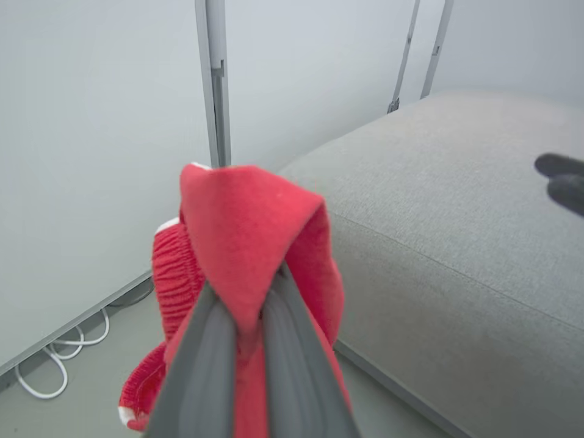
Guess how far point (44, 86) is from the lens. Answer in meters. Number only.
0.38
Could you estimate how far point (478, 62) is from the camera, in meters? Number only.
1.22
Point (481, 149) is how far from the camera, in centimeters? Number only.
57
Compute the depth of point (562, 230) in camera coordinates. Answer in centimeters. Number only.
40
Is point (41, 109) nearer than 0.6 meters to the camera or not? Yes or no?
Yes.
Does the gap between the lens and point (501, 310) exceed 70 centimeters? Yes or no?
No.
